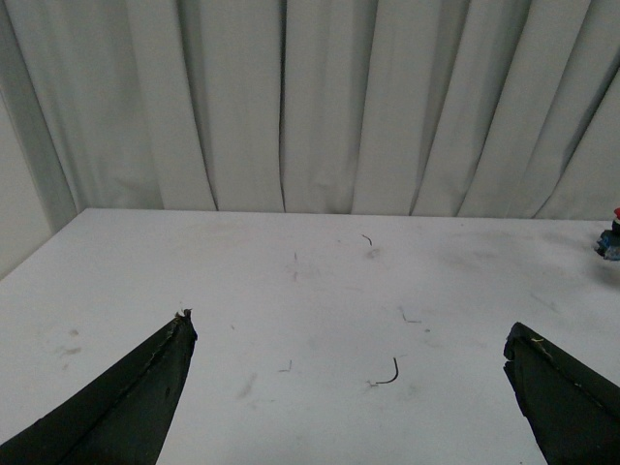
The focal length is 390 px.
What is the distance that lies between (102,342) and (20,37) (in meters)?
0.439

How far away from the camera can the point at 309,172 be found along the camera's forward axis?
0.654 metres

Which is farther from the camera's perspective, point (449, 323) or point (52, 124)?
point (52, 124)

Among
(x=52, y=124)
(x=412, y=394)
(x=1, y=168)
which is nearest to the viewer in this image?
(x=412, y=394)

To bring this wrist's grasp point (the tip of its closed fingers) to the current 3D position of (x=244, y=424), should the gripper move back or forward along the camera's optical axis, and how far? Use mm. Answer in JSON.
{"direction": "forward", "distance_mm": 249}

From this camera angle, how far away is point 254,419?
356 millimetres

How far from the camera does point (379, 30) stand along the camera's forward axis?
504 millimetres

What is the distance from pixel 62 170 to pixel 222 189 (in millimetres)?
267

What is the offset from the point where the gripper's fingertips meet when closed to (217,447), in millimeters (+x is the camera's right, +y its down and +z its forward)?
(-90, 160, 231)

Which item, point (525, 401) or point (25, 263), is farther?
point (25, 263)

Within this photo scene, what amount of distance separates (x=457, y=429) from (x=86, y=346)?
39.7cm

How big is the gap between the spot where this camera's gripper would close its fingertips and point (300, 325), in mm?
373

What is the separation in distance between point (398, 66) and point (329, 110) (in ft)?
0.378

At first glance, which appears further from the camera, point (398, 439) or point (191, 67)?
point (191, 67)

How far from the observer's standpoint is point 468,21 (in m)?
0.497

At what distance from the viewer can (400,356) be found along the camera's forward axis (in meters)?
0.425

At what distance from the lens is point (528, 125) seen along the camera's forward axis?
22.51 inches

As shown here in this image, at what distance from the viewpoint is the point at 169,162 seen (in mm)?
636

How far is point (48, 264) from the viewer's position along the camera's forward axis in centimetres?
55.9

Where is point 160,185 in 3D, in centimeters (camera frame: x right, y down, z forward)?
(-26.1, -9.1, 66.8)

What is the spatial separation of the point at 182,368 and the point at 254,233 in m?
0.553

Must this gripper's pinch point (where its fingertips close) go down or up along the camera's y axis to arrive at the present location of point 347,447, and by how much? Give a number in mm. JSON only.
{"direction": "down", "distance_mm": 162}

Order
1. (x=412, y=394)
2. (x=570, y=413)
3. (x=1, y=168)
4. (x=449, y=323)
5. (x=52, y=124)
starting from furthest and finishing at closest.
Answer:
(x=52, y=124) > (x=1, y=168) > (x=449, y=323) > (x=412, y=394) > (x=570, y=413)

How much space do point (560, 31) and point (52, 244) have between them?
0.793 meters

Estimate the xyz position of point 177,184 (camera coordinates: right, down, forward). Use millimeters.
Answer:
(-230, -93, 667)

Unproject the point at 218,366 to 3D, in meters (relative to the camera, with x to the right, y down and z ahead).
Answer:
(-0.097, 0.136, 0.407)

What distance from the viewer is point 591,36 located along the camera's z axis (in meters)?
0.510
